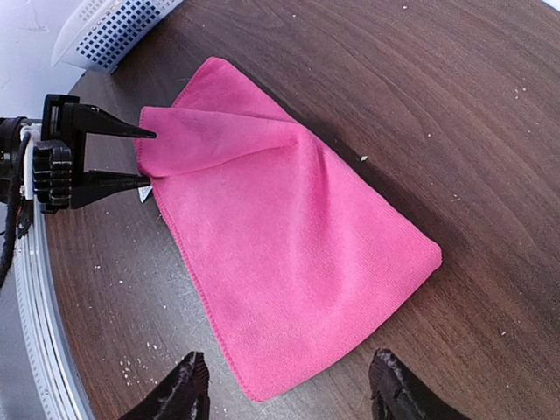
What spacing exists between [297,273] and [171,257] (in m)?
0.130

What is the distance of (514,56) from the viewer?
18.1 cm

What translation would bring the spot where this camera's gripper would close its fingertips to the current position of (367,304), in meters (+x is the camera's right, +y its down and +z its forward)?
(0.047, 0.002, 0.071)

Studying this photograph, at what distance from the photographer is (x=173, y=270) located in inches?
9.96

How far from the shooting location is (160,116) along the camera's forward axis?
0.904 ft

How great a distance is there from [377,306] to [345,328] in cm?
2.4

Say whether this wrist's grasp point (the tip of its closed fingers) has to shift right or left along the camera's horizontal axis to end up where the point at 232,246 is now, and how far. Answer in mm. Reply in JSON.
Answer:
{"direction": "left", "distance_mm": 41}

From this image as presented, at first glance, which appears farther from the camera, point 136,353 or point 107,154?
point 107,154

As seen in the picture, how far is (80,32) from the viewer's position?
310mm

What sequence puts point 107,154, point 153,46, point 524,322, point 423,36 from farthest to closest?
point 153,46
point 107,154
point 423,36
point 524,322

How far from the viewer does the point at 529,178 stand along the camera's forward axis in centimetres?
16.0

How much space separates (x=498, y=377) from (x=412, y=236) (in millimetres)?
117

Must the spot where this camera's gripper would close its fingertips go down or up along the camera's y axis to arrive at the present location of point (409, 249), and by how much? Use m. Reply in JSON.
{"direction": "up", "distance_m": 0.031}

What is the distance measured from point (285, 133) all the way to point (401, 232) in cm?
10.9

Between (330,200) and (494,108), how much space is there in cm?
15.1

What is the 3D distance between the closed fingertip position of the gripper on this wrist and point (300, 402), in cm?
12.3

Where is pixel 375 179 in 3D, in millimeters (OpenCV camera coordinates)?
(66, -20, 206)

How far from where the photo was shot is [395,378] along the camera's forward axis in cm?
7.0

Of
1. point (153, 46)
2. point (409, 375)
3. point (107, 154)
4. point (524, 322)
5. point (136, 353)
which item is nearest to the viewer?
point (409, 375)

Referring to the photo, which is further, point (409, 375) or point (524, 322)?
point (524, 322)

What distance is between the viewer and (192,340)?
22.7 cm

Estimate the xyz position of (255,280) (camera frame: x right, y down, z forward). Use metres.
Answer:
(-0.021, 0.051, 0.206)

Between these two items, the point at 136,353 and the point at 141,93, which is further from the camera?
the point at 141,93

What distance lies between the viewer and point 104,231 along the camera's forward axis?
0.309 m

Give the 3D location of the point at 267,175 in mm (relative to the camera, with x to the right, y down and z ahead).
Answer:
(-13, -25, 224)

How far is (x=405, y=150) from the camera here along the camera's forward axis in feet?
0.665

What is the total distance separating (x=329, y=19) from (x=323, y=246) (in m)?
0.235
